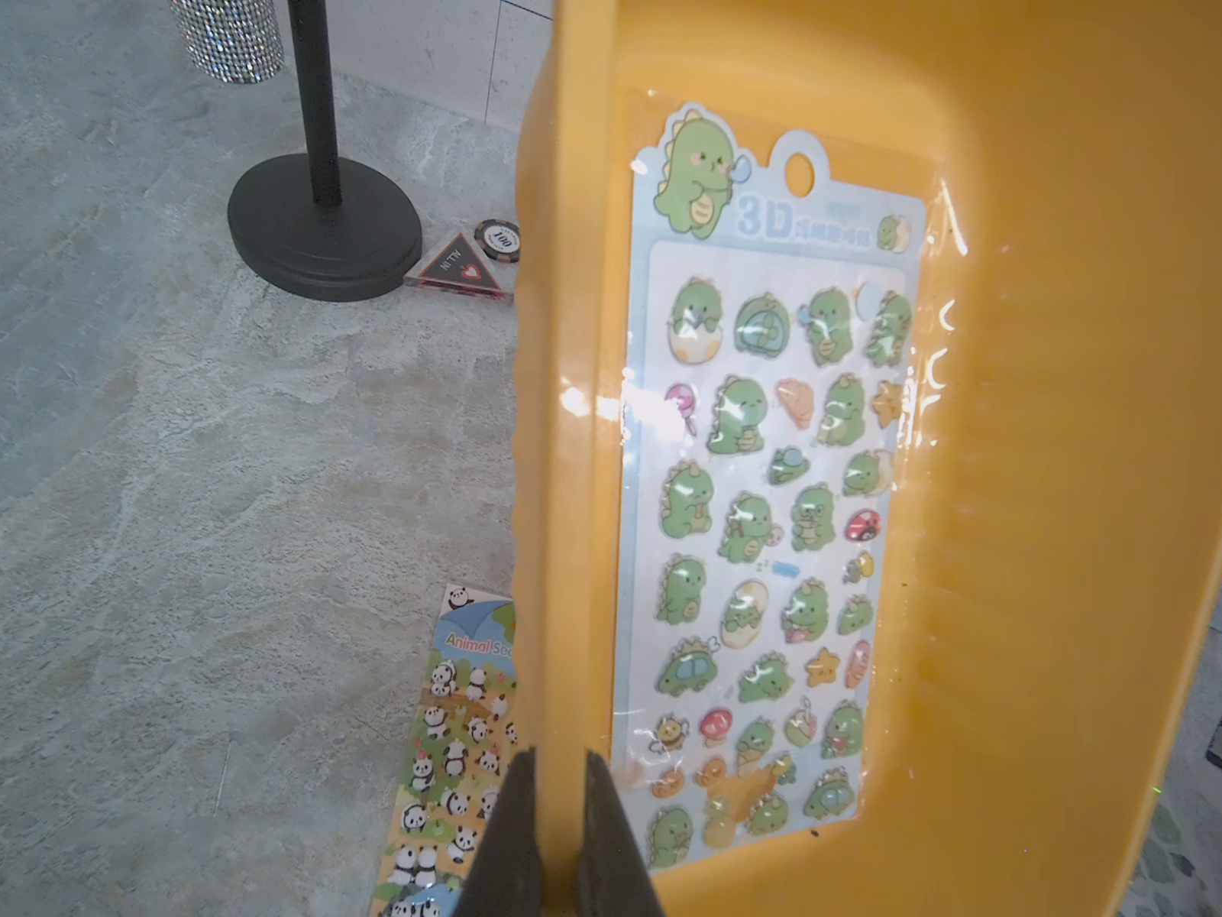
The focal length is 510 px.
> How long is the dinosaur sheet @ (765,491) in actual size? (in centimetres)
20.8 cm.
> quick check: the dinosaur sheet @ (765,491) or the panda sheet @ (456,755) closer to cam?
The dinosaur sheet.
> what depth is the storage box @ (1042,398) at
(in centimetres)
15.1 cm.
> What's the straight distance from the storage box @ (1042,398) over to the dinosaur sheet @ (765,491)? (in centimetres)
8.5 cm.
